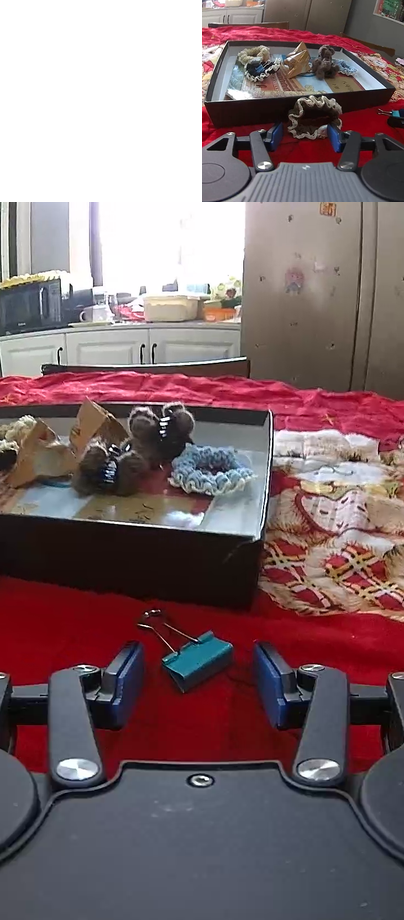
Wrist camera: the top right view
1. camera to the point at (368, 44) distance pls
85.2 cm, roughly.
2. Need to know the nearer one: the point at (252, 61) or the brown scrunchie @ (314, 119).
Looks like the brown scrunchie @ (314, 119).
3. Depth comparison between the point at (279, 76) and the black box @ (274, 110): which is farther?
The point at (279, 76) sits farther back.
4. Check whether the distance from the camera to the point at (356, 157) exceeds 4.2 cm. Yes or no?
yes
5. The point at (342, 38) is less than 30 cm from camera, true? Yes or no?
no
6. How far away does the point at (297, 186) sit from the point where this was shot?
Somewhere near 4.9 cm.
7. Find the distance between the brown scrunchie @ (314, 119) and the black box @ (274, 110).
roughly 5.4 cm
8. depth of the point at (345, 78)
Looks like 30.0 cm.
